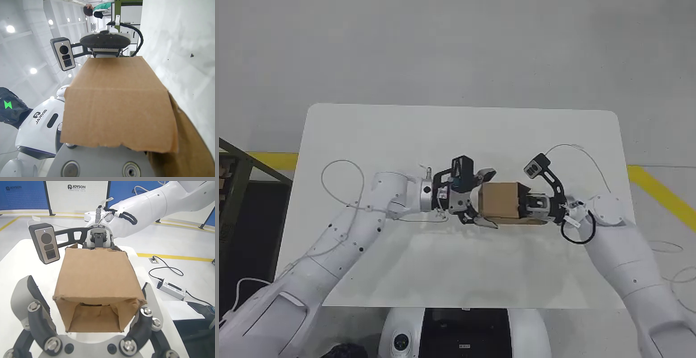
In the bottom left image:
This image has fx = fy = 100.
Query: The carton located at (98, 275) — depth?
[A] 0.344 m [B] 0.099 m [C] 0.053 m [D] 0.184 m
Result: B
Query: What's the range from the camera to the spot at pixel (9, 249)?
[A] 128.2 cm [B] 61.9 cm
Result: A
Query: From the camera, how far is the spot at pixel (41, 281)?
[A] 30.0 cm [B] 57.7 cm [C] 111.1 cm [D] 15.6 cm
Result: A
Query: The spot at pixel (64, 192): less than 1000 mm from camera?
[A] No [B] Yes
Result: A
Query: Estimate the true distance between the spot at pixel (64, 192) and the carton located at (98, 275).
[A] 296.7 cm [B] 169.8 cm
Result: A
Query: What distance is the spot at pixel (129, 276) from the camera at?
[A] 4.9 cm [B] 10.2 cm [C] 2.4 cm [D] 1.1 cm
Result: B
